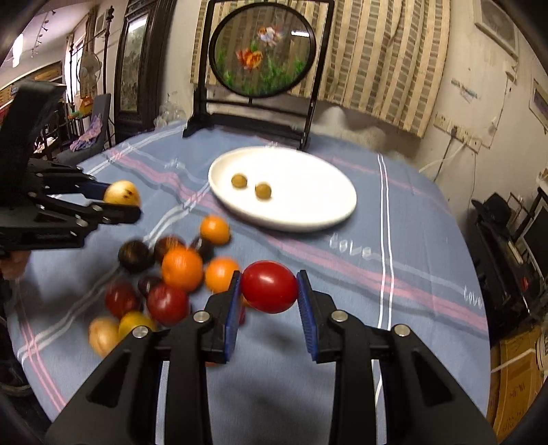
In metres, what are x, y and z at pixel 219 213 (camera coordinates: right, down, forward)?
(-0.075, -0.014, 0.300)

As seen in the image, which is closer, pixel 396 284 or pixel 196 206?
pixel 396 284

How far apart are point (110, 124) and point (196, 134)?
189.2cm

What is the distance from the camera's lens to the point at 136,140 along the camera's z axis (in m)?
0.464

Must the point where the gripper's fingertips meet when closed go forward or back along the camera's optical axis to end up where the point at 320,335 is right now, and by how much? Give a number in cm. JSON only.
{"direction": "back", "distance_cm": 6.2}

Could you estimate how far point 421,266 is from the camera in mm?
257

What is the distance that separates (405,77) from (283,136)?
0.699 metres

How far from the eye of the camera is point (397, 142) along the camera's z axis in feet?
3.038

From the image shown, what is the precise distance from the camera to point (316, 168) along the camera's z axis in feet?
1.377

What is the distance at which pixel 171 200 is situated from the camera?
0.987ft

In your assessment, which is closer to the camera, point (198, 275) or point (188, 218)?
point (198, 275)

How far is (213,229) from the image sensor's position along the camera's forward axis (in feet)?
0.808

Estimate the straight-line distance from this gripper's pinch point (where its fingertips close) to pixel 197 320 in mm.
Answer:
66

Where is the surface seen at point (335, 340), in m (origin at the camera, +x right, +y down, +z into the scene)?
(0.023, 0.042, 0.065)

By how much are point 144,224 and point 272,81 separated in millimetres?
456

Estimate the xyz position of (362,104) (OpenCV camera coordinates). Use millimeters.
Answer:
(446, -577, 837)

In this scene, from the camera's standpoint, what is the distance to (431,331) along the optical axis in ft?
0.577

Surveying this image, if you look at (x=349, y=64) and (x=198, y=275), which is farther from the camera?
(x=349, y=64)

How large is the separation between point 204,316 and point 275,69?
562 millimetres

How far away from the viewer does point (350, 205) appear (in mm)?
319

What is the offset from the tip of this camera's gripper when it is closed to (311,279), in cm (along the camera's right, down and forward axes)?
(4.6, 2.8, 10.5)

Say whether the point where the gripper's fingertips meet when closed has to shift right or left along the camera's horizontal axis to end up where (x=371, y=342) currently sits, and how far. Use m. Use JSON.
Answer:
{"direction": "right", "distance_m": 0.035}

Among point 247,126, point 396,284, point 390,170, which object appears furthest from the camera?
point 247,126

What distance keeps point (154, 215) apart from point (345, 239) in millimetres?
281

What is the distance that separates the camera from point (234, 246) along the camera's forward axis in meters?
0.259

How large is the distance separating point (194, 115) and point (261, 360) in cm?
63.4

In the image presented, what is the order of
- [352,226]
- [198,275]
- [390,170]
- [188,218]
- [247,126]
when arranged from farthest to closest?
1. [247,126]
2. [390,170]
3. [352,226]
4. [188,218]
5. [198,275]
